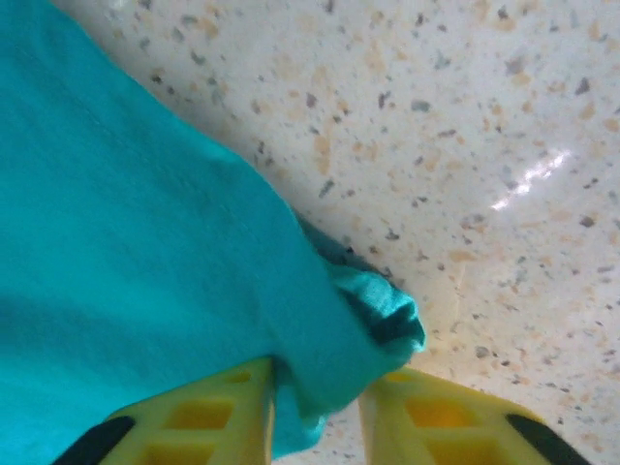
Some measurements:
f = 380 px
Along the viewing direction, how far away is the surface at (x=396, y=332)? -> Close to 0.087 meters.
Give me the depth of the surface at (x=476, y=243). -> 0.080 meters, roughly.
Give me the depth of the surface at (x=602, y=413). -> Roughly 0.093 meters from the viewpoint.
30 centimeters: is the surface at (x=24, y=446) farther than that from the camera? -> No.
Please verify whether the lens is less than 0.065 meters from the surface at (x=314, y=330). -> No.
